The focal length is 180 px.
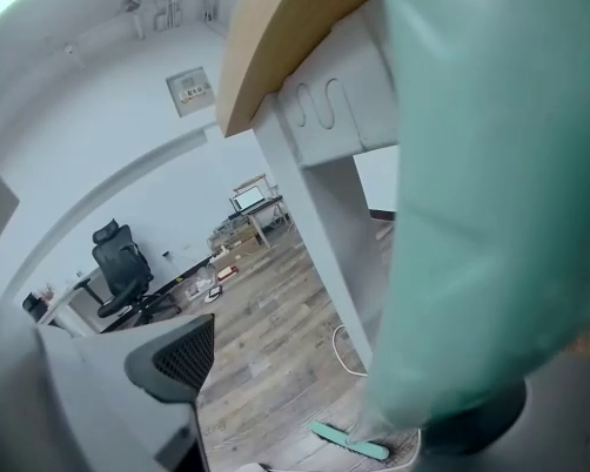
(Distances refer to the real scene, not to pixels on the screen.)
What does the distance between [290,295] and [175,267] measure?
163.1 cm

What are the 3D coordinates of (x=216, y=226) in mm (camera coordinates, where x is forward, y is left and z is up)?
(2022, 916, 115)

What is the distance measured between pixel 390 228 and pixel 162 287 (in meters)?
2.44

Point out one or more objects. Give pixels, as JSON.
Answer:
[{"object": "broom", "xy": [342, 442]}, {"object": "table leg", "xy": [316, 222]}]

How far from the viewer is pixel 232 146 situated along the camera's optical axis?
1.88 metres

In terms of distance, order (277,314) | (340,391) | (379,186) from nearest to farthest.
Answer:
(340,391) → (277,314) → (379,186)

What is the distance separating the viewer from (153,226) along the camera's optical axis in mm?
1706

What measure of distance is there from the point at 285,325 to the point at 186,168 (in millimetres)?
1874

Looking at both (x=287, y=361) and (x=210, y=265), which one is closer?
(x=287, y=361)

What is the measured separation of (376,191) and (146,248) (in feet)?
7.73

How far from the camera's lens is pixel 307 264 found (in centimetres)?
120.3

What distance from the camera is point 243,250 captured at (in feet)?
6.01

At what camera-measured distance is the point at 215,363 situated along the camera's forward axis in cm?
77.2

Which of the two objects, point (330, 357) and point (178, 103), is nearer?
point (330, 357)

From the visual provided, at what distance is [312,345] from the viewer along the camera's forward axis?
26.44 inches

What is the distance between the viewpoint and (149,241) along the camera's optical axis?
1.72 metres

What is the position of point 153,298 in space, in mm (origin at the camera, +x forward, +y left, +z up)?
(1753, 1663, -727)

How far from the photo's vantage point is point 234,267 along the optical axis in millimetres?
1611
